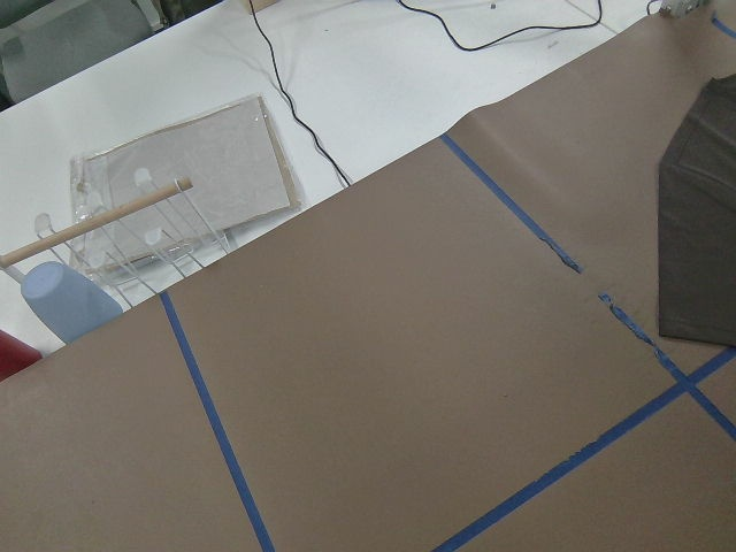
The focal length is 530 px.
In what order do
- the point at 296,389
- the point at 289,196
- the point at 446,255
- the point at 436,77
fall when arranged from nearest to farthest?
the point at 296,389 → the point at 446,255 → the point at 289,196 → the point at 436,77

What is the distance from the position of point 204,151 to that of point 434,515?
26.85 inches

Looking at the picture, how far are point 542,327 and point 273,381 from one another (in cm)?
28.3

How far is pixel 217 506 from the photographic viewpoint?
1.663 ft

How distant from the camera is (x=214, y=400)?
0.56m

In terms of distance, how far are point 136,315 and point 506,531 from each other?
1.517 feet

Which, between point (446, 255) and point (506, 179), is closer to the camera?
point (446, 255)

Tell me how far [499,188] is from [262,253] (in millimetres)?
294

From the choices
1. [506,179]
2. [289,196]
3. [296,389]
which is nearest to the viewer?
[296,389]

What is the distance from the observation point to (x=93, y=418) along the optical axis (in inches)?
22.59

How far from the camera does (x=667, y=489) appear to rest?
0.45m

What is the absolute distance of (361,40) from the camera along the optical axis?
38.72 inches

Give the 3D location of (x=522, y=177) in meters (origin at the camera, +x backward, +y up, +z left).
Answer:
(-0.638, 0.121, -0.184)

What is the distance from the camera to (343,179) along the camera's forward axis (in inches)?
32.43

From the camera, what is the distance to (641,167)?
61.8cm

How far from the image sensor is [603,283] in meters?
0.56

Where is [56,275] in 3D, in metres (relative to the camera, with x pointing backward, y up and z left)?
(-0.610, 0.004, 0.356)

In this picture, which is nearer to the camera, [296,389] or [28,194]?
[296,389]

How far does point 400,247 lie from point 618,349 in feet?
0.82

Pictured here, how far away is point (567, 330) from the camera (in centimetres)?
53.6

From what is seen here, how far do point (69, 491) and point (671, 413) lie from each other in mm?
585

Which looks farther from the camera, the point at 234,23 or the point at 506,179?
the point at 234,23

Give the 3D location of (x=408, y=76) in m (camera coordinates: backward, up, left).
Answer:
(-0.917, 0.347, -0.069)
